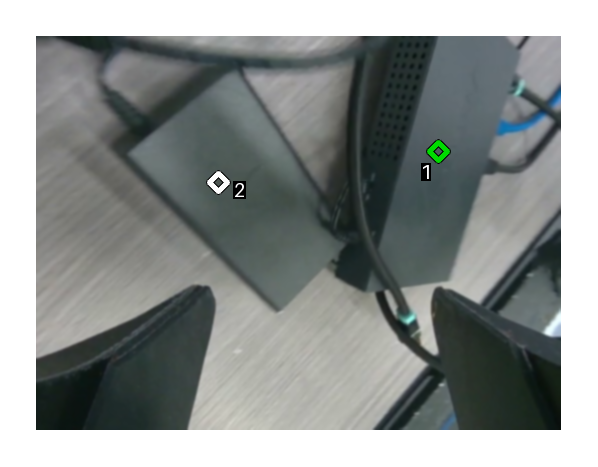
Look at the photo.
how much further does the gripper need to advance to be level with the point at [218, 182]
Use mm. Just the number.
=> 43
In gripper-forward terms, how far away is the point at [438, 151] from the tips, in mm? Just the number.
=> 109
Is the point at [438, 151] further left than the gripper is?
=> no
